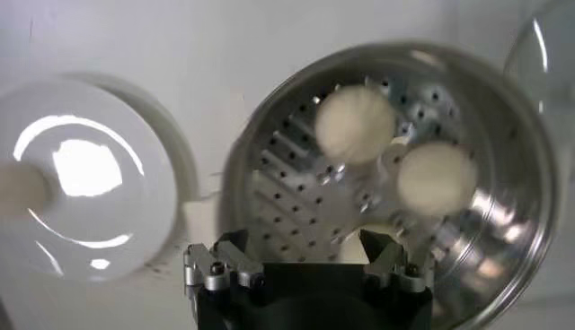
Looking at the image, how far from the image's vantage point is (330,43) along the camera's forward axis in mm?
422

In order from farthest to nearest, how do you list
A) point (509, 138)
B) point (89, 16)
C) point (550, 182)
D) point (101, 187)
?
1. point (101, 187)
2. point (89, 16)
3. point (509, 138)
4. point (550, 182)

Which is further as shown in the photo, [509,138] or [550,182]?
[509,138]

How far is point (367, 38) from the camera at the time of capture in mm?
421

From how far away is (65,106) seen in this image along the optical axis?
1.413 ft

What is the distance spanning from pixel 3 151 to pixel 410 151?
584 mm

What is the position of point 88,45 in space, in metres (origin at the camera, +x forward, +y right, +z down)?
(0.416, -0.289, -0.173)

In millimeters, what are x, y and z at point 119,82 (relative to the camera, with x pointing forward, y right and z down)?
(430, -252, -123)

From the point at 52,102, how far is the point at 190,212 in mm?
329

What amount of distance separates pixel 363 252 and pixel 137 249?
381mm

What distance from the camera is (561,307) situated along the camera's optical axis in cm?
51.0

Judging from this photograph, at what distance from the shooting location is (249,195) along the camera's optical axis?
32.7cm

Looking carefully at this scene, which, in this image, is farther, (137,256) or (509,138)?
(137,256)

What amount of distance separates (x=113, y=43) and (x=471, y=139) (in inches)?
18.93

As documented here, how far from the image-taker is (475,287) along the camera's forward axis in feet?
0.968

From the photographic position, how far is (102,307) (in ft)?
1.723

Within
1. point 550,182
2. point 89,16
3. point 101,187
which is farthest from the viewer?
point 101,187

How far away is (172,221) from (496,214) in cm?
44.6

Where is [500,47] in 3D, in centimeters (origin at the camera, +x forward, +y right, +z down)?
(42.7, 30.8, -17.3)

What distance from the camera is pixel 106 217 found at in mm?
478

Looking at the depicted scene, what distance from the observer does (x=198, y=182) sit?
470 millimetres

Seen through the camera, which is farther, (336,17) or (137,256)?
(137,256)

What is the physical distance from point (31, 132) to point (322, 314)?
52.7cm
